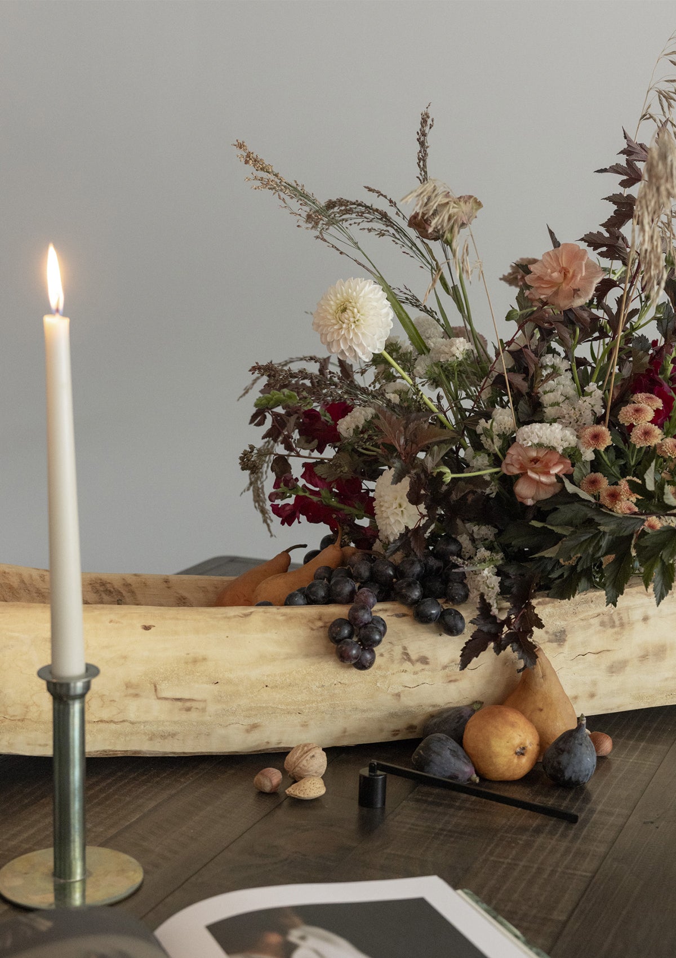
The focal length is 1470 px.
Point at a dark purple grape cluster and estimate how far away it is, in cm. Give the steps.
Location: (388, 585)
Endpoints: (287, 604), (465, 576)
Apparent size = √((465 - 287)² + (604 - 576)²) = 180 px
Actual size ≈ 14.8 cm
Distance from the camera = focal length · actual size / apparent size = 1470 · 14.8 / 180 = 120.9 cm
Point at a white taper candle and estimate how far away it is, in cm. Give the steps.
Location: (62, 487)
Endpoints: (50, 245), (70, 674)
Apparent size = √((70 - 50)² + (674 - 245)²) = 429 px
Actual size ≈ 25.5 cm
Distance from the camera = focal length · actual size / apparent size = 1470 · 25.5 / 429 = 87.4 cm
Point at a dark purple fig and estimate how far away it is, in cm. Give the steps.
Location: (570, 757)
Endpoints: (560, 784), (585, 719)
Apparent size = √((585 - 560)² + (784 - 719)²) = 70 px
Actual size ≈ 5.2 cm
Distance from the camera = focal length · actual size / apparent size = 1470 · 5.2 / 70 = 109.2 cm
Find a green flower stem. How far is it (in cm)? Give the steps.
Location: (419, 390)
Endpoints: (382, 351), (452, 428)
Apparent size = √((452 - 382)² + (428 - 351)²) = 104 px
Actual size ≈ 8.8 cm
Distance from the camera = focal length · actual size / apparent size = 1470 · 8.8 / 104 = 124.4 cm
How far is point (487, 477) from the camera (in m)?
1.211
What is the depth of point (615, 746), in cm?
119.1
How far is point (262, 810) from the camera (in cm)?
106.8
